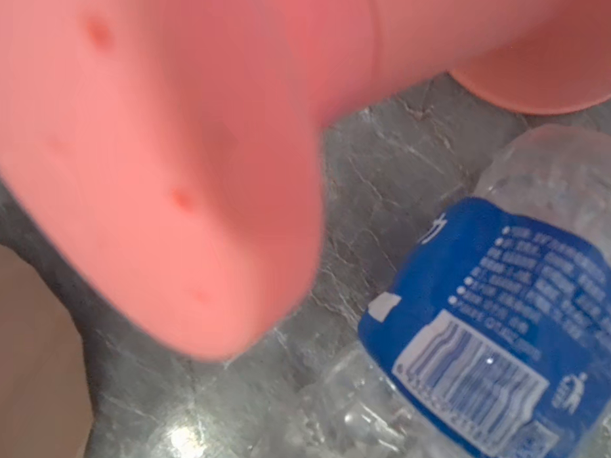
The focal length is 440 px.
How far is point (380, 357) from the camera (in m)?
0.107
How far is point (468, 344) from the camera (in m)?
0.097
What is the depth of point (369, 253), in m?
0.151
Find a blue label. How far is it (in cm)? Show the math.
Location: (508, 331)
Edges: (440, 428), (574, 235)
Size in the image = sqrt((574 - 440)**2 + (428 - 235)**2) = 235 px
True size ~ 4.9 cm
Depth = focal length * true size / size in the image = 440 * 4.9 / 235 = 9.2 cm
